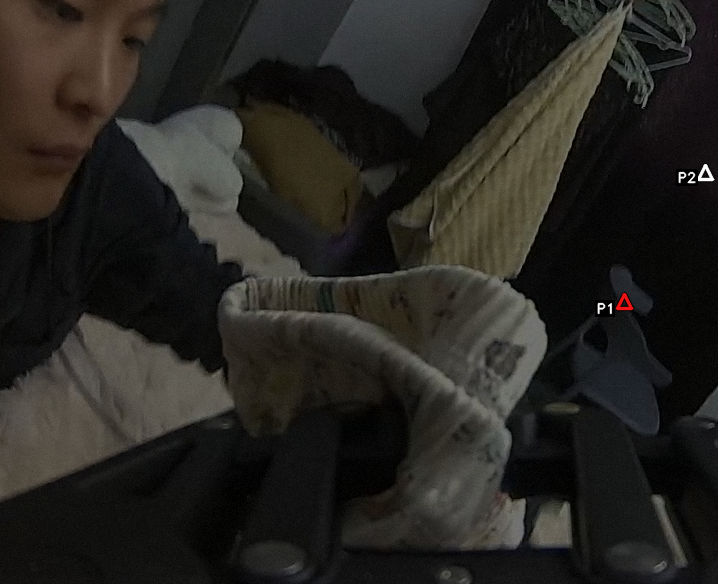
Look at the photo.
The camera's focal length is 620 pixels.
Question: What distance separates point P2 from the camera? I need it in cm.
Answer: ~200 centimeters

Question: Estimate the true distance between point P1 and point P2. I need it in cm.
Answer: ~70 centimeters

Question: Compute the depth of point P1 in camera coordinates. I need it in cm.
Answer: ~178 centimeters

